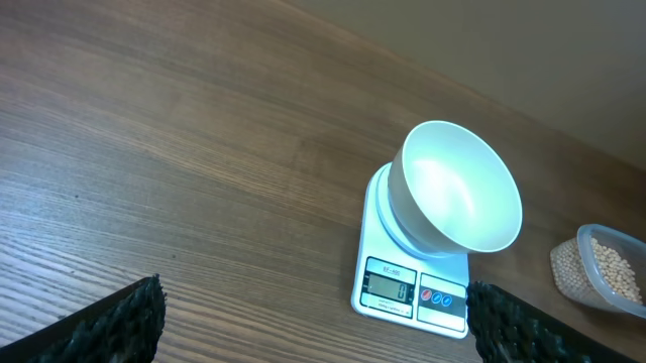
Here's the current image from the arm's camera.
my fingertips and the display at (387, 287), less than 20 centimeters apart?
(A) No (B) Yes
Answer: A
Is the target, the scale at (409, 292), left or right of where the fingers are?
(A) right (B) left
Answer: A
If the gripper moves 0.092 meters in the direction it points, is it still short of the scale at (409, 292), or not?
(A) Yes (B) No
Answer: A
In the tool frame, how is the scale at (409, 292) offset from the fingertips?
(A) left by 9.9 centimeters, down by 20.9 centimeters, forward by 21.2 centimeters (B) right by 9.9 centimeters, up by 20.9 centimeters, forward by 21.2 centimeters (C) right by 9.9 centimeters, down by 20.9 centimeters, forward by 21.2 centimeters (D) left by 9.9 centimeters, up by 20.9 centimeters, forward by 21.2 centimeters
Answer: C
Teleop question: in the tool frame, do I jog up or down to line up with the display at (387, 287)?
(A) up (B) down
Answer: B
